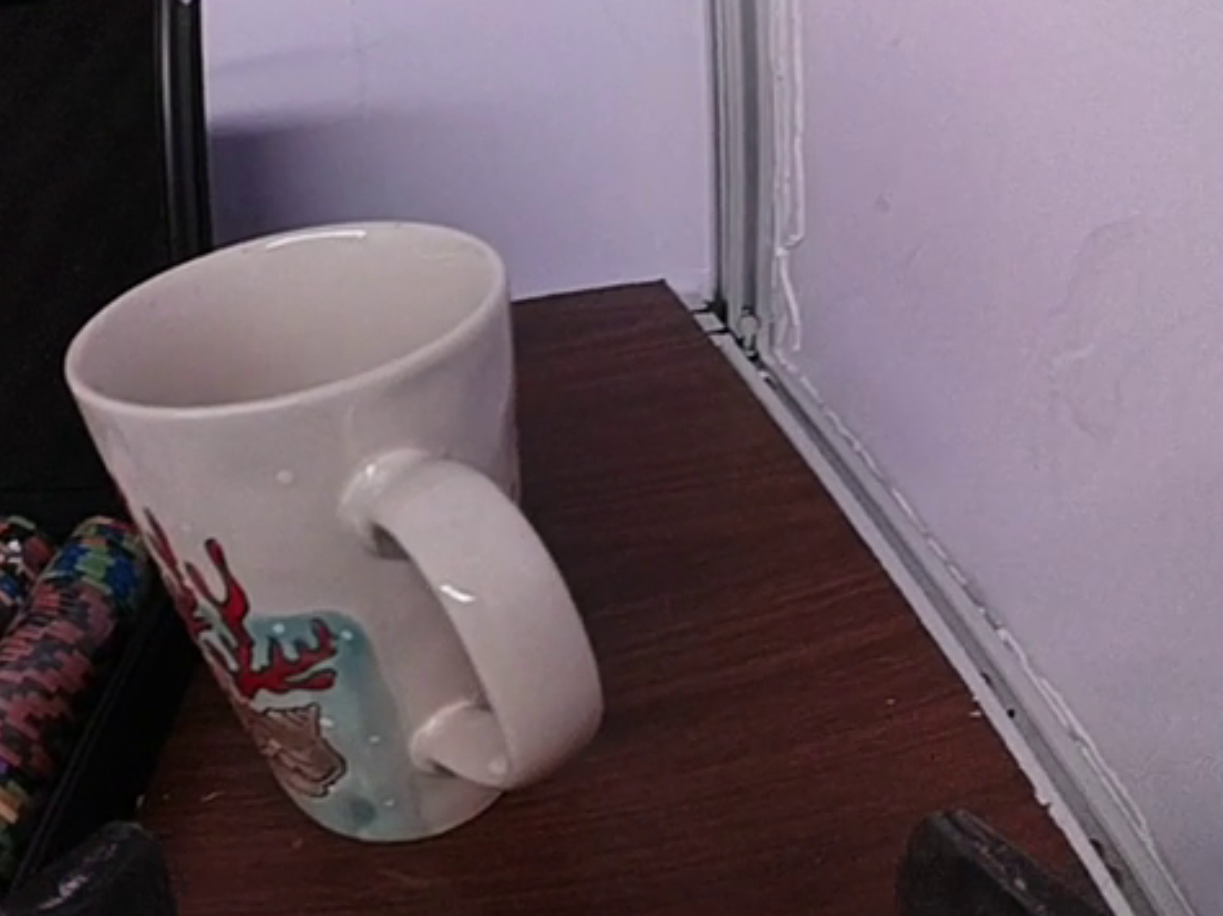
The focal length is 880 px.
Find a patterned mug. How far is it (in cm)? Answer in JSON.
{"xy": [334, 527], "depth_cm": 14.8}
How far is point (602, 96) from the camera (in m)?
0.474
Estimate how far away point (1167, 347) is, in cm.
20.5
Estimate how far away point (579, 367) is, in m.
0.434
